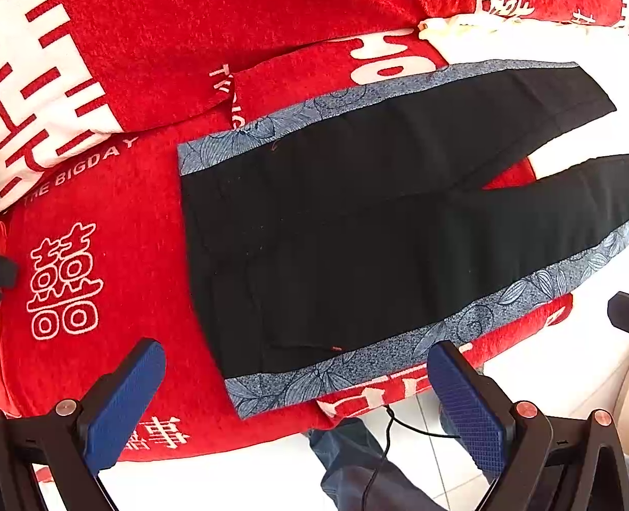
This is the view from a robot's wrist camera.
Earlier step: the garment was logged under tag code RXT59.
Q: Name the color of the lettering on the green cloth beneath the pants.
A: The cloth is red, with white lettering.
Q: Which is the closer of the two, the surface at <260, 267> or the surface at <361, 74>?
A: surface at <260, 267>
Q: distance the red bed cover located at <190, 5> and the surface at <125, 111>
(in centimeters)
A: 19.5
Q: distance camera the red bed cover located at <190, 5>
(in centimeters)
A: 31.6
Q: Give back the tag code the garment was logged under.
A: RXT59
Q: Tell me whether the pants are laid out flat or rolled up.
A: The pants are laid out flat.
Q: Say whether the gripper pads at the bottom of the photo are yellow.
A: No, the gripper pads are blue.
